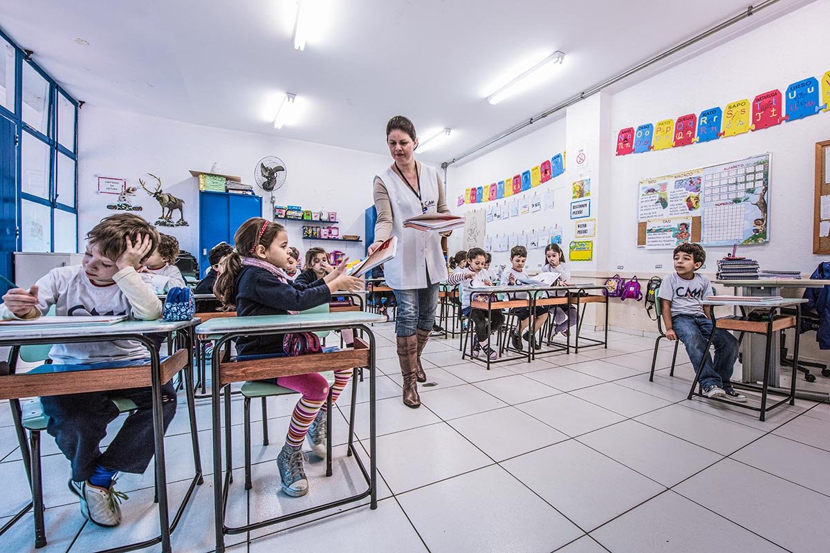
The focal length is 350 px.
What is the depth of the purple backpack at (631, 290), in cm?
405.1
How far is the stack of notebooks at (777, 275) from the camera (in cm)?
272.7
